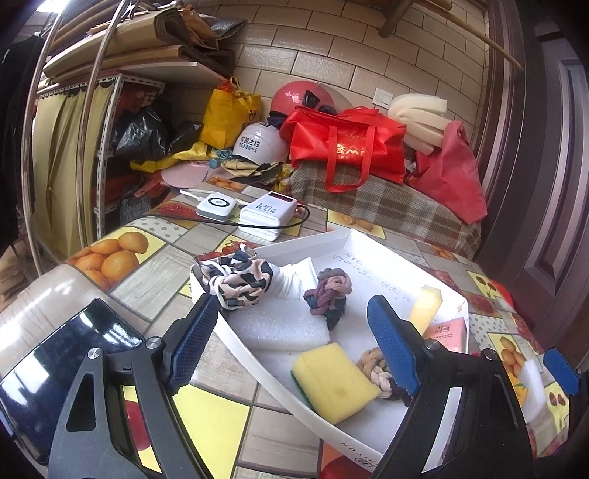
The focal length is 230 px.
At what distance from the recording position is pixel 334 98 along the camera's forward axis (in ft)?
2.473

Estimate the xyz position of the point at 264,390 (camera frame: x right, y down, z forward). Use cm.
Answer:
(-2.2, 11.3, 14.3)

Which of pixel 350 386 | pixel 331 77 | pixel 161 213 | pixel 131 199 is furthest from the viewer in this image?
pixel 331 77

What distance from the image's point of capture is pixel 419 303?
210mm

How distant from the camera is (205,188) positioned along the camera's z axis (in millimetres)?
491

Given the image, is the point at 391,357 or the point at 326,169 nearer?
the point at 391,357

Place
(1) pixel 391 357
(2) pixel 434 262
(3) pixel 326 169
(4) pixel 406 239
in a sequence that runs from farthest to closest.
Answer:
(3) pixel 326 169 → (4) pixel 406 239 → (2) pixel 434 262 → (1) pixel 391 357

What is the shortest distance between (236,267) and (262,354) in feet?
0.248

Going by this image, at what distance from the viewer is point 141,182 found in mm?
804

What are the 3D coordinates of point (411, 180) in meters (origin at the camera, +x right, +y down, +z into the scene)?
(0.437, -0.220, 0.753)

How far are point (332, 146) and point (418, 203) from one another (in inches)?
13.21

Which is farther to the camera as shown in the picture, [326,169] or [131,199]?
[131,199]

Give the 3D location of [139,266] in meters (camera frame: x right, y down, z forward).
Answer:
(-0.174, 0.030, 0.212)

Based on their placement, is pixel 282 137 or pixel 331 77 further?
pixel 331 77

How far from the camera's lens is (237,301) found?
6.64 inches

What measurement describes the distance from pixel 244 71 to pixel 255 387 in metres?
1.165

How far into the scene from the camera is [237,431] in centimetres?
10.7

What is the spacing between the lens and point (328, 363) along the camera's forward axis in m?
0.147

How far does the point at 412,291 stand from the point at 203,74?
2.937 feet

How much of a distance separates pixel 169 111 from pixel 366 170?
843 mm

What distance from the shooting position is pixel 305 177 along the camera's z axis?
69.8 cm

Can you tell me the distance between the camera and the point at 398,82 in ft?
2.580

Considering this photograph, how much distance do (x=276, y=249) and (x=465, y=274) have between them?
0.524m
